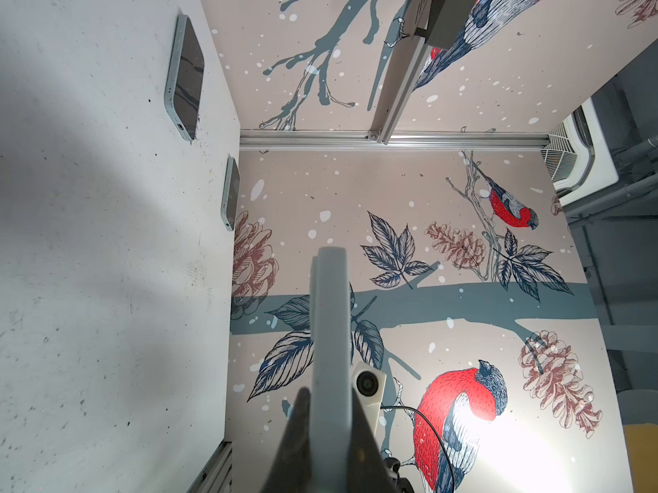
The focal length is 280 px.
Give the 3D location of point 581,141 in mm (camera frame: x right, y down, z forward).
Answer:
(1734, -673, 1921)

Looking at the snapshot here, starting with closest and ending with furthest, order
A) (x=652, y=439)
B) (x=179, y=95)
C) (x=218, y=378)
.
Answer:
1. (x=179, y=95)
2. (x=218, y=378)
3. (x=652, y=439)

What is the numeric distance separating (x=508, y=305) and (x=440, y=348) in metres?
0.21

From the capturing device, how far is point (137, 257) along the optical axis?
0.28m

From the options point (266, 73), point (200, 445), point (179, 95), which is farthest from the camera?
point (266, 73)

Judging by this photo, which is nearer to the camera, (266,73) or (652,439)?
(266,73)

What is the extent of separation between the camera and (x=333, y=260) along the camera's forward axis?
91 mm

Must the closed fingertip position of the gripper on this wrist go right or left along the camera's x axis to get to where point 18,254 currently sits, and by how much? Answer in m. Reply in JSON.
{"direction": "left", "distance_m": 0.179}

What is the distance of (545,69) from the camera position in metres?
0.66

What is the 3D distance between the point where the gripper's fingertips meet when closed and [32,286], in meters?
0.20

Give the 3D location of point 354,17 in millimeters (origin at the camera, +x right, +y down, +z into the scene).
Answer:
(48, -410, 522)

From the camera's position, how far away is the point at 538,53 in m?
0.62

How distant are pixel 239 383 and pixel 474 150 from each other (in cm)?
90.6

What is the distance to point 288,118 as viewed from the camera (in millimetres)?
757

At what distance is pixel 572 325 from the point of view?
28.70 inches

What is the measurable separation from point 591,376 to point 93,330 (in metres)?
1.00

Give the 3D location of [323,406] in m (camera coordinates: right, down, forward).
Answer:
(-0.001, 0.038, 0.071)

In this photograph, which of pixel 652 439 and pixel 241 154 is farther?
pixel 652 439

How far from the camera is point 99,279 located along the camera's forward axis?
22.5 centimetres

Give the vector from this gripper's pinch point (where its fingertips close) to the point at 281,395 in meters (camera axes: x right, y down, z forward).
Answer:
(-0.109, 0.279, 0.565)

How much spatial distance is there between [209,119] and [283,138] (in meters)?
0.33

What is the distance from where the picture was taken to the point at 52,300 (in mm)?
182

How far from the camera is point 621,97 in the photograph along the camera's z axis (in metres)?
1.94

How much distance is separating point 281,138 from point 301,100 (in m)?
0.14

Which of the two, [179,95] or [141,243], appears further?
[179,95]

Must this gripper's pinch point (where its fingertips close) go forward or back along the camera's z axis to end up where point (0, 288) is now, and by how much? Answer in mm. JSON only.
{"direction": "forward", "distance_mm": 54}

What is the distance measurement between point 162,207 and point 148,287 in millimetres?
90
